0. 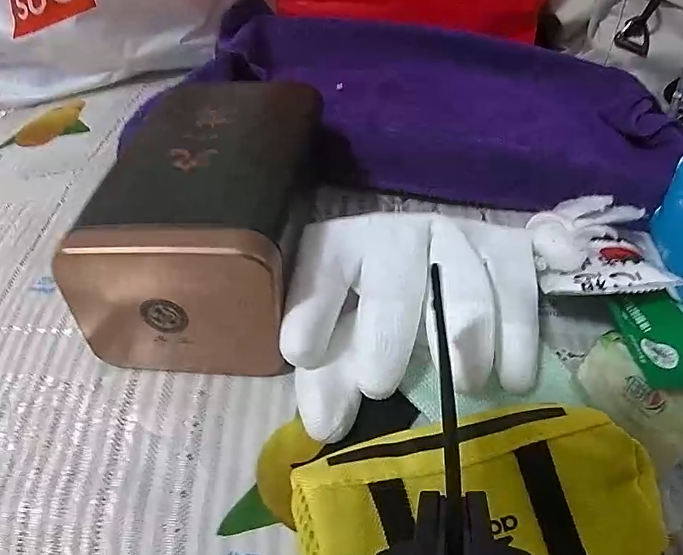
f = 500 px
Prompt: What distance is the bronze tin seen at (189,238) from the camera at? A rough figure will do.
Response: 15 centimeters

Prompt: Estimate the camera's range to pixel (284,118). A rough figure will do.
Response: 20 centimeters

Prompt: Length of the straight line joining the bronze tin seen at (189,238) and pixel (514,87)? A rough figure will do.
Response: 33 centimeters

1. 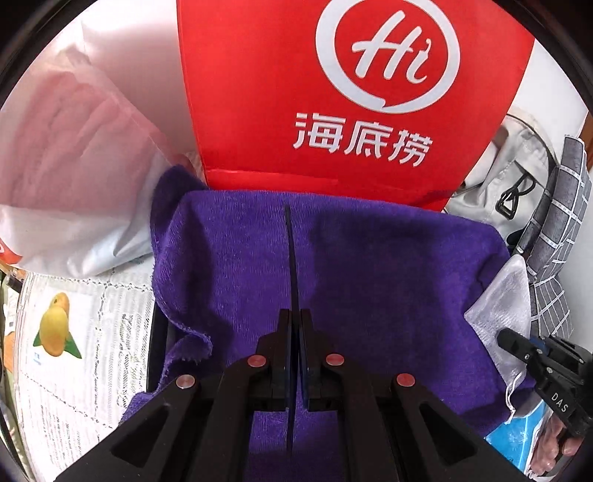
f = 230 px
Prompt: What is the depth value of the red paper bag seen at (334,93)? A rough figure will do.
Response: 10 centimeters

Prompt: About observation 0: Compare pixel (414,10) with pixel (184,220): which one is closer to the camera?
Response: pixel (184,220)

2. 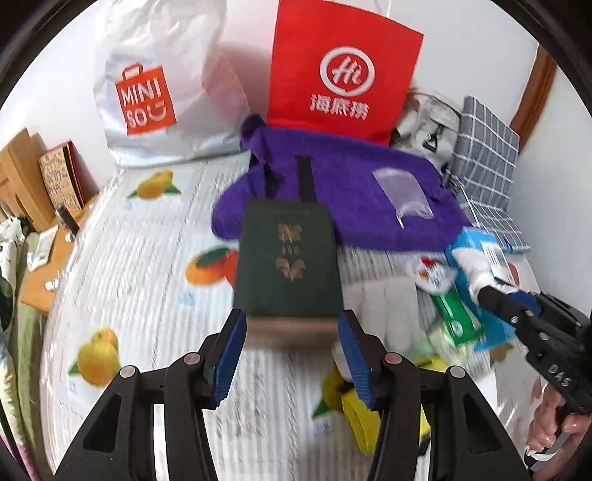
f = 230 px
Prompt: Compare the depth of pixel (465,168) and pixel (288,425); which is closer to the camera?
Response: pixel (288,425)

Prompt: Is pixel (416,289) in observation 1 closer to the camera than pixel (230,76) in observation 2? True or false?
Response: true

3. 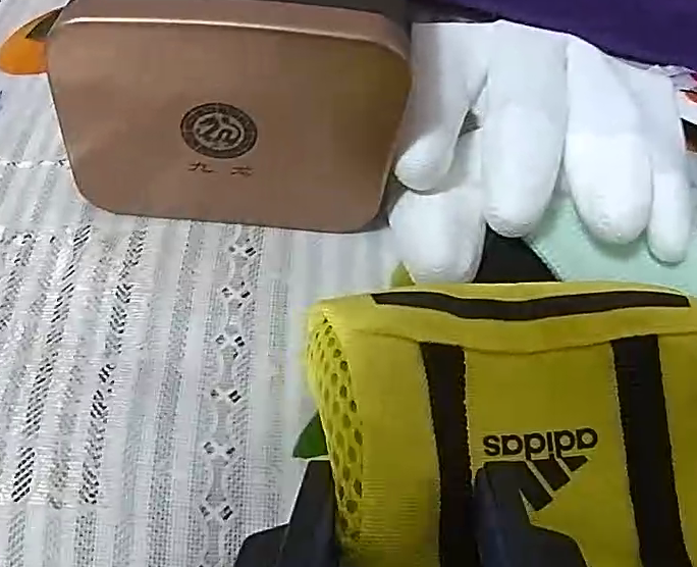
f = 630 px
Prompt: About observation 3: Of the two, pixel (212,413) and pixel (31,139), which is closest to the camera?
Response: pixel (212,413)

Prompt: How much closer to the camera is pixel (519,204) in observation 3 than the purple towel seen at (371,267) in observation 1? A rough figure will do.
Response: 3 centimeters

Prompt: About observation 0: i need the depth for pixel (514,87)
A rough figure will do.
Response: 38 centimeters

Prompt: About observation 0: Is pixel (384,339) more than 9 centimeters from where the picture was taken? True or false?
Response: true

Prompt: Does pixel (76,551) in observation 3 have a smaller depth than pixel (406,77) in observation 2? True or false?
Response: true

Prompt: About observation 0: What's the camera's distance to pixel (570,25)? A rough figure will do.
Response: 39 centimeters

